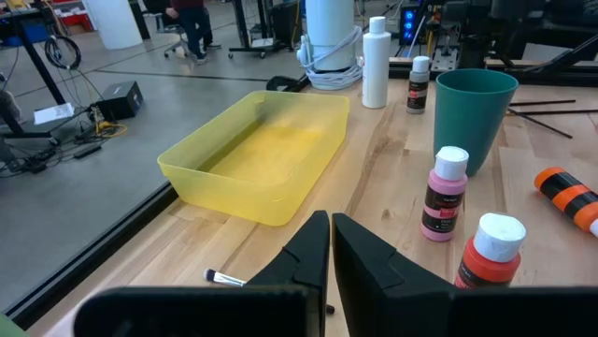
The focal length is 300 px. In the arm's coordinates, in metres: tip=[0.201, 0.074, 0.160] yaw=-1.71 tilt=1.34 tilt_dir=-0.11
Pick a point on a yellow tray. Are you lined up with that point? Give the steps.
Yellow tray: pixel (244, 168)
Spot straight below the gripper: below the picture
Offset right in the picture: about -0.119 m
Offset up in the picture: about 0.313 m
Picture right, in the arm's axes = (cos(yaw), sin(yaw)) = (cos(-1.71), sin(-1.71)) = (-0.139, -0.990)
Picture up, in the arm's axes = (-sin(yaw), cos(yaw)) = (0.990, -0.139)
Move = offset right * picture right + offset up * picture up = -0.119 * (-0.139, -0.990) + 0.313 * (0.990, -0.139) = (0.326, 0.074) m
Target = tip + move = (0.201, 0.074) + (0.326, 0.074) = (0.527, 0.148) m
Distance to move = sqrt(0.326^2 + 0.074^2) = 0.334 m
Lined up (within 0.02 m)? 0.334 >= 0.02, so no
